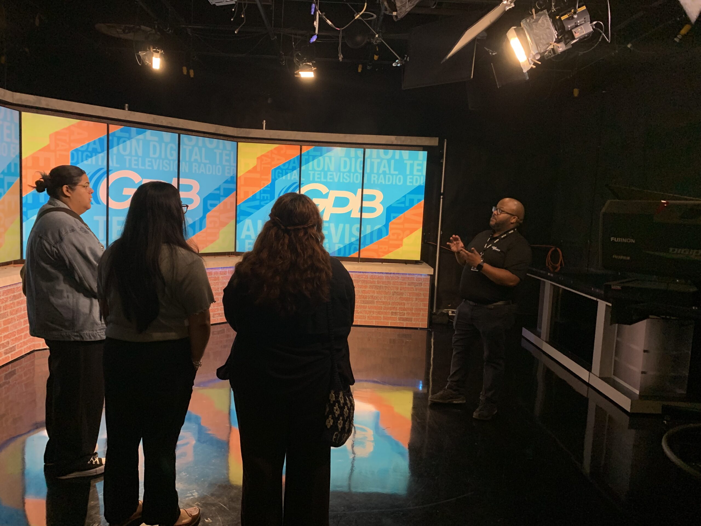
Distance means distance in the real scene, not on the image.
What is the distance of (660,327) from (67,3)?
273 inches

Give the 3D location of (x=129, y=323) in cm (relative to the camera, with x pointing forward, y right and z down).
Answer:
(205, -89, 24)

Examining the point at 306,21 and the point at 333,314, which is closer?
the point at 333,314

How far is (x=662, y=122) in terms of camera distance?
535 centimetres

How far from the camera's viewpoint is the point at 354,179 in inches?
278

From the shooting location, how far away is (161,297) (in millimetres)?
2062

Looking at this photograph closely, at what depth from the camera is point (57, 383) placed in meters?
2.66

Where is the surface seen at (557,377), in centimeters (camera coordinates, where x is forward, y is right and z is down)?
(496, 202, 112)

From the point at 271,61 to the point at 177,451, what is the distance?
5.90 m

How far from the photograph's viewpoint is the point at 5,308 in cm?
454

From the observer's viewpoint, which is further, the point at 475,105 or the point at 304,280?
the point at 475,105

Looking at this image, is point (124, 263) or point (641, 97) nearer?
point (124, 263)

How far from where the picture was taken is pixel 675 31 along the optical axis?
17.2 feet

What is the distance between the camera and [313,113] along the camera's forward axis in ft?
24.7

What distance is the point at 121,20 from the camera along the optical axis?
6086mm

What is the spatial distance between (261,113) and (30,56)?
9.59ft

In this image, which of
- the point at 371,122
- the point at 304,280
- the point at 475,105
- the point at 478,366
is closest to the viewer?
the point at 304,280

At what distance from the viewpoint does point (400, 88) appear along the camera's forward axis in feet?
24.5

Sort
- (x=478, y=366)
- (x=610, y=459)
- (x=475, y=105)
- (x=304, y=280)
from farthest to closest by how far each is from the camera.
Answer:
(x=475, y=105), (x=478, y=366), (x=610, y=459), (x=304, y=280)

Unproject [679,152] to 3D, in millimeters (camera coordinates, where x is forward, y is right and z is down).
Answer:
(5090, 3284, -1103)

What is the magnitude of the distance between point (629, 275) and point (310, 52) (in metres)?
4.65

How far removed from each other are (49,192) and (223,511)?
189cm

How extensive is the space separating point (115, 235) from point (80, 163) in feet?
2.87
